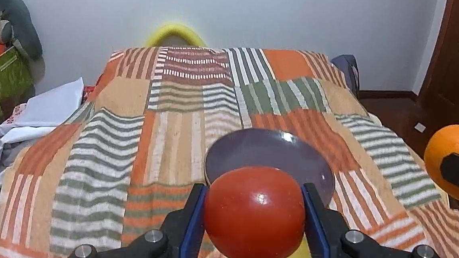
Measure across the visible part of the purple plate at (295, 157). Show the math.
True size ≈ 19.8 cm
Edges: (208, 150), (333, 172)
Size in the image = √((333 - 208)² + (172 - 150)²) = 127 px
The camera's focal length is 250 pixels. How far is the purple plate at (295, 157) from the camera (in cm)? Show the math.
Depth = focal length × true size / size in the image = 250 × 19.8 / 127 = 39.0 cm
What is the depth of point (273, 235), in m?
0.088
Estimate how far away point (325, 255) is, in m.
0.071
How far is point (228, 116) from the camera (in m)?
0.478
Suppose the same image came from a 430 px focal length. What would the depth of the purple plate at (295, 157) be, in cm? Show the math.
Depth = focal length × true size / size in the image = 430 × 19.8 / 127 = 67.0 cm
